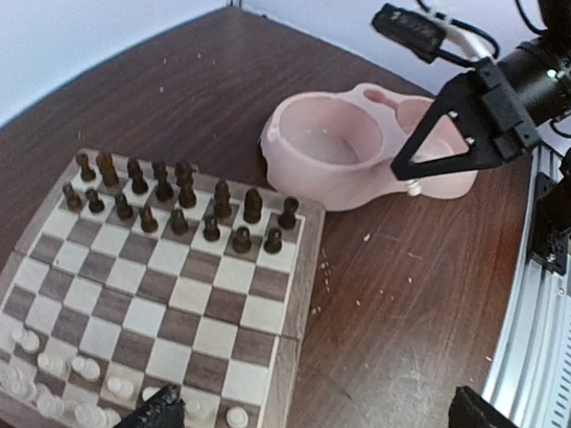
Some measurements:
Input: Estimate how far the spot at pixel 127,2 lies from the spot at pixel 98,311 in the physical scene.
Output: 21.3 inches
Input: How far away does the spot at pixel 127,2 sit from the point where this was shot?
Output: 20.3 inches
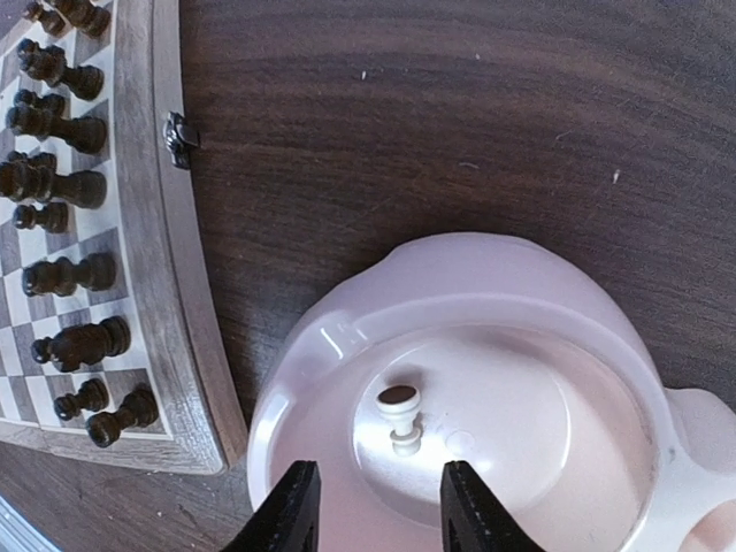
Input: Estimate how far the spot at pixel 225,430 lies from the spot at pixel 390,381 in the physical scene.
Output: 2.9 inches
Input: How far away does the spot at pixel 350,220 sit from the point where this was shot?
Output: 5.8 inches
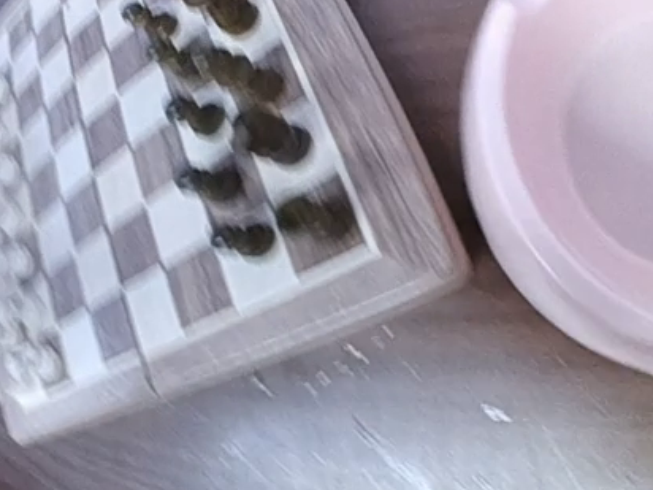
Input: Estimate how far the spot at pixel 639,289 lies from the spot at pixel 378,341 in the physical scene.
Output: 4.0 inches
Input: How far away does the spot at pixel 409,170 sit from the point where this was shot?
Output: 7.1 inches
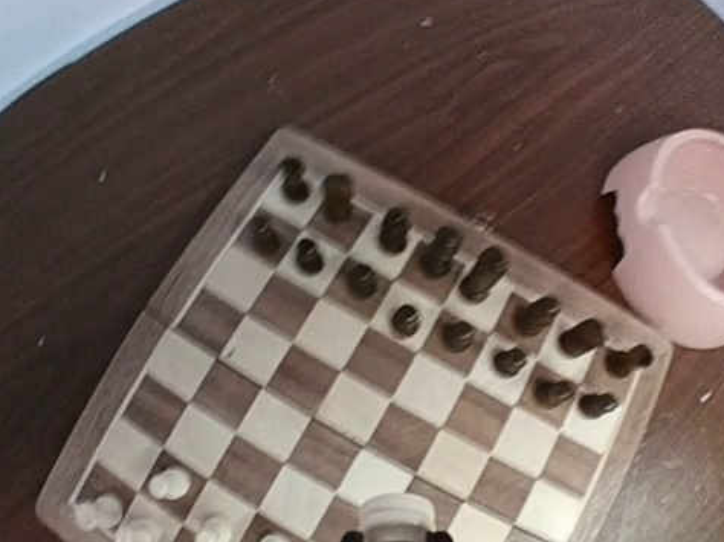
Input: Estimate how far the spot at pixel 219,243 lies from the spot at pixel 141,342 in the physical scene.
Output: 2.9 inches
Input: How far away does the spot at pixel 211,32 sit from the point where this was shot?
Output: 15.0 inches
